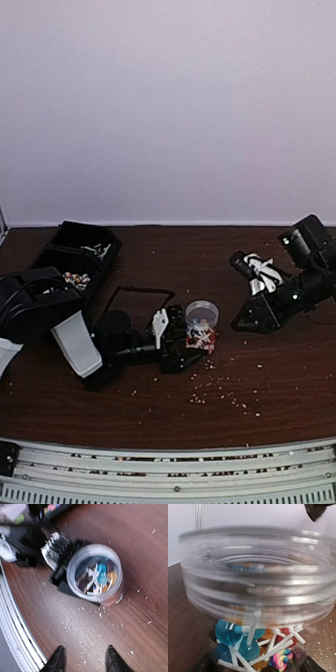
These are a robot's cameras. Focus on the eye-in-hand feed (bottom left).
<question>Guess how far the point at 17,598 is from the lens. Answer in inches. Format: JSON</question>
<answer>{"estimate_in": 13.5}</answer>
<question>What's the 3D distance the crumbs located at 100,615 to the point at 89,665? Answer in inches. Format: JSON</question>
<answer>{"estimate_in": 4.6}</answer>
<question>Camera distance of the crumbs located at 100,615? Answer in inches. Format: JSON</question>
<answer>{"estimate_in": 9.4}</answer>
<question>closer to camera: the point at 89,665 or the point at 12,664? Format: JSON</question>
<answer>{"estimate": "point at 89,665"}</answer>
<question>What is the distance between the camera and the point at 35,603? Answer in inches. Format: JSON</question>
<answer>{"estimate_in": 12.2}</answer>
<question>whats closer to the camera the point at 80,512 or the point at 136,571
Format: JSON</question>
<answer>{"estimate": "point at 136,571"}</answer>
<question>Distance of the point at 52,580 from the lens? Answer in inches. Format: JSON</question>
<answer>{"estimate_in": 8.4}</answer>
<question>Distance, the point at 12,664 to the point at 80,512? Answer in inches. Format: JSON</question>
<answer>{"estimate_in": 21.9}</answer>
